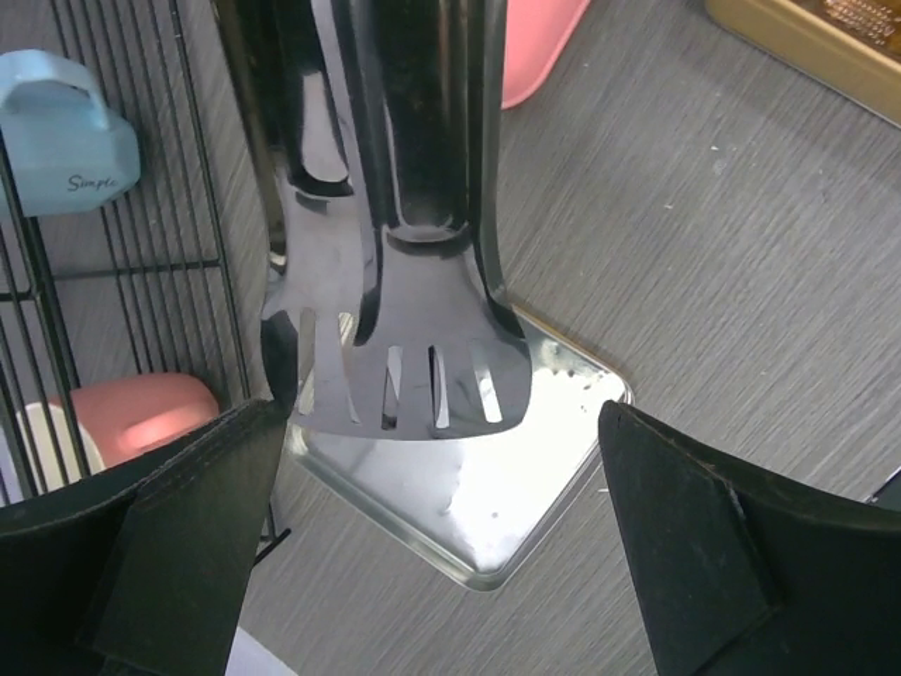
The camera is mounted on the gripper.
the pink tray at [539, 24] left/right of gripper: right
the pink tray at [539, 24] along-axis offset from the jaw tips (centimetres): 22.6
